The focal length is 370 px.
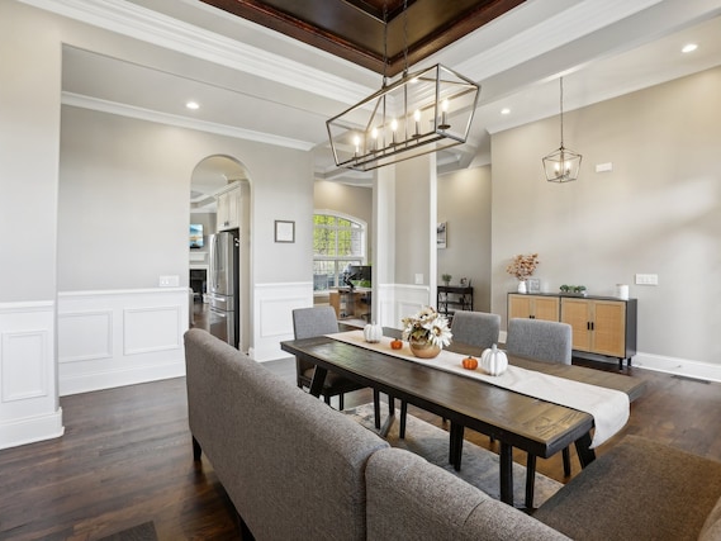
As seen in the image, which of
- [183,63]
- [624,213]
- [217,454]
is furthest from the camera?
[624,213]

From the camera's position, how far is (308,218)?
213 inches

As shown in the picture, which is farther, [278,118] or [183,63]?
[278,118]

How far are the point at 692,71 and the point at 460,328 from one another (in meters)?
4.09

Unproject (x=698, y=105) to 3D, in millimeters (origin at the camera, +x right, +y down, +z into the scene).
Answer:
(3729, -1818, 4174)

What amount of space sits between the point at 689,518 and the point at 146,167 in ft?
16.1

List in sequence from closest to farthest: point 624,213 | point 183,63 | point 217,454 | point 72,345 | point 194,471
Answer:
point 217,454
point 194,471
point 183,63
point 72,345
point 624,213

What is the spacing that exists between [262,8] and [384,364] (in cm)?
261

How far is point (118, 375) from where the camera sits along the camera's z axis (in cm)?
391

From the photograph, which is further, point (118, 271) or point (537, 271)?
point (537, 271)

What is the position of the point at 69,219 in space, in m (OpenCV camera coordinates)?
(-2.95, -0.51, 3.74)

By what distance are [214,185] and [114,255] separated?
15.7 feet

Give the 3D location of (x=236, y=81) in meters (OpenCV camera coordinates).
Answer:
(-1.13, -1.71, 3.38)

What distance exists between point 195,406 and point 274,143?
3790mm

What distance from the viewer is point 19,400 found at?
2.60 m

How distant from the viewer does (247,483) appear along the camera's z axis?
1.52 metres

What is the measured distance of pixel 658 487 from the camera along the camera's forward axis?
50.6 inches

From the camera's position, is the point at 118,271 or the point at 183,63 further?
the point at 118,271

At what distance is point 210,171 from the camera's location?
267 inches

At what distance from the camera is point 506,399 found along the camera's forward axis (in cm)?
158

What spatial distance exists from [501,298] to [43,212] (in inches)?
221

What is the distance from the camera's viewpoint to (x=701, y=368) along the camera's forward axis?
13.7ft

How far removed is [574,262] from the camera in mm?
5128
